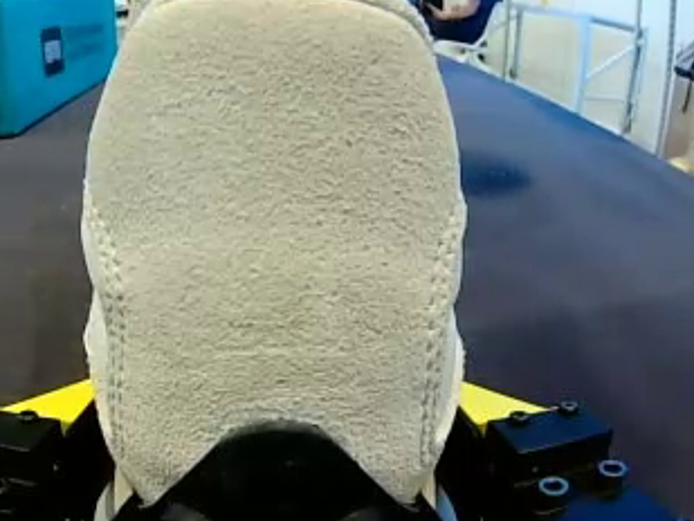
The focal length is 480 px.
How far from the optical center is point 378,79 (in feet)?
0.212

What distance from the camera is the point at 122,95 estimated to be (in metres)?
0.060

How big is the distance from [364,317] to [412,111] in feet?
0.101

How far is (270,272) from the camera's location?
0.216 feet

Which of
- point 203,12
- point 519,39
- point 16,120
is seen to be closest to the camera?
point 203,12

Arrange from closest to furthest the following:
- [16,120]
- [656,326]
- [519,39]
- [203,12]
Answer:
[203,12] → [656,326] → [16,120] → [519,39]

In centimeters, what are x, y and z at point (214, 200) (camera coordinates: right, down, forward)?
(-1.8, -0.8, 6.4)

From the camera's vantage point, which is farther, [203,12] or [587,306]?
[587,306]

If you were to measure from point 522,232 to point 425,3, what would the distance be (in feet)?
12.816

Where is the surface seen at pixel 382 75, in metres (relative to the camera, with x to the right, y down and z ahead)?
(0.006, -0.026, 0.065)

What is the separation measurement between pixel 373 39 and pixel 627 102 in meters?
3.598

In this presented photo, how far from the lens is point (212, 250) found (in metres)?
0.064

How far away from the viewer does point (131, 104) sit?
0.198ft

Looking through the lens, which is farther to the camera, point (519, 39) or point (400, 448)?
point (519, 39)

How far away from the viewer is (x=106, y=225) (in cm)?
6.3

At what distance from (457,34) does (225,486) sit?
3.620 metres

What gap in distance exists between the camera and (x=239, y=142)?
6.3cm

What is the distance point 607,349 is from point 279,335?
16.4 centimetres

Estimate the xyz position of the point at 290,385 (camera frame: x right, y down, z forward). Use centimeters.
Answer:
(-0.8, 1.8, 6.7)

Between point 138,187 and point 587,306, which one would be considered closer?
point 138,187

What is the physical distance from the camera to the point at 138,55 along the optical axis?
0.059 m

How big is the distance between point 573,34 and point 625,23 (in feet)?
2.073

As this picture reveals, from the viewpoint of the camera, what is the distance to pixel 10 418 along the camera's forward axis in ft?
0.219
